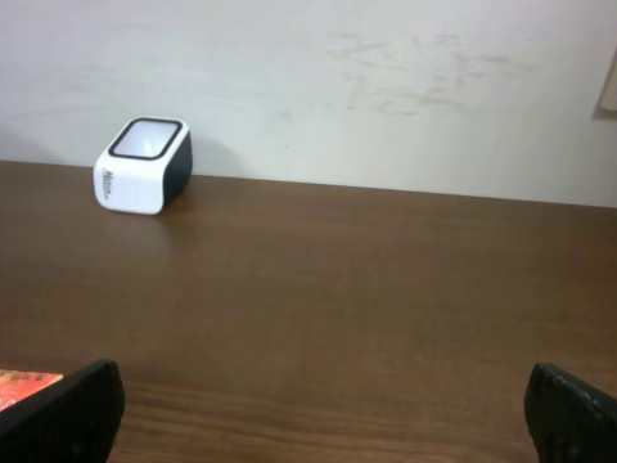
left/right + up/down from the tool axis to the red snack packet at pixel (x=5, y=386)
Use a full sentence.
Aligning the claw with the red snack packet at pixel (x=5, y=386) in the tool frame takes 19.8 cm left and 12.4 cm down.
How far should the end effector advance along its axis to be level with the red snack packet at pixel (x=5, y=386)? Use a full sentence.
The approach depth from the fingertips to the red snack packet at pixel (x=5, y=386) is about 12.0 cm.
